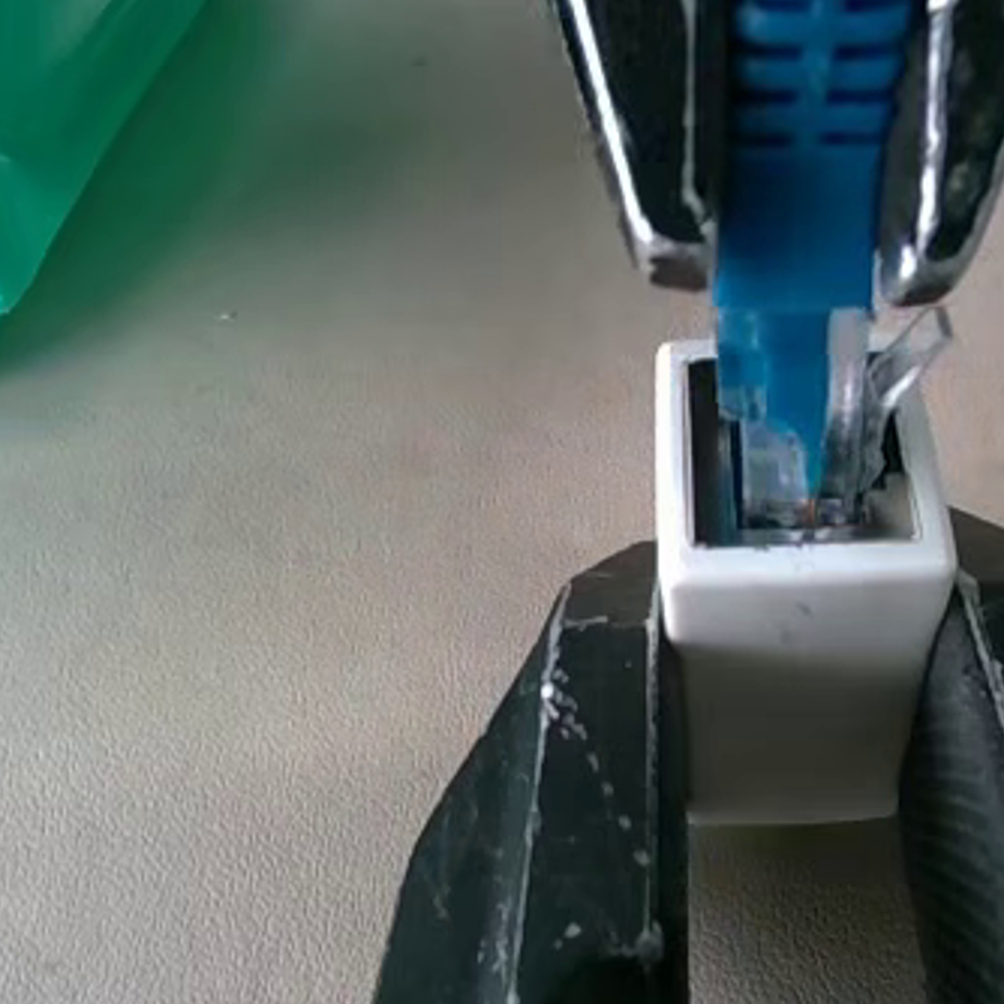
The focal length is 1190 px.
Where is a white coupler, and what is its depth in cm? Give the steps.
Position in the image: (807, 650)
Endpoints: (659, 581), (954, 581)
Size in the image = 954 - 659 = 295 px
Physical size: about 1.8 cm
Depth = focal length * physical size / size in the image = 1190 * 1.8 / 295 = 7.3 cm
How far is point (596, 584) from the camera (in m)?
0.08
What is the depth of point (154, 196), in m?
0.15
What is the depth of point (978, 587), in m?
0.08
